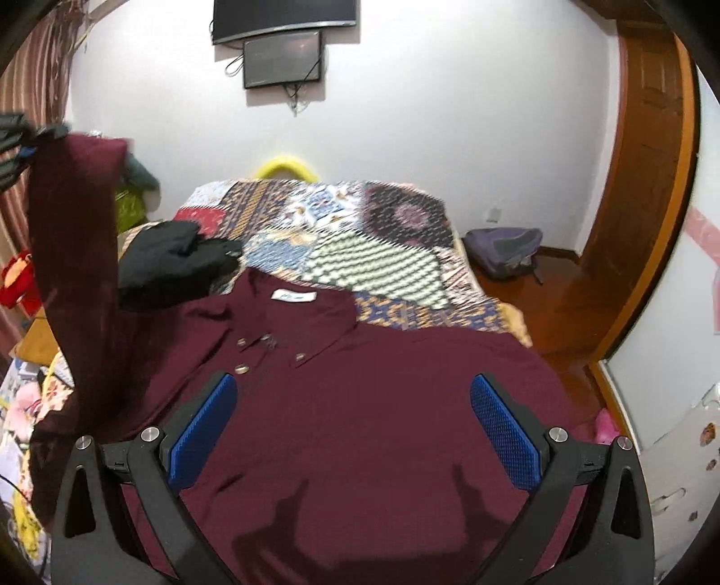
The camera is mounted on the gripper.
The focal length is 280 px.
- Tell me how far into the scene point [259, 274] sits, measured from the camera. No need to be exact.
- Approximately 0.42 metres.
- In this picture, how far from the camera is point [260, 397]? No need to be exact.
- About 0.29 metres.
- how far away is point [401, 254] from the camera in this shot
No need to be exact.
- About 0.60 metres.
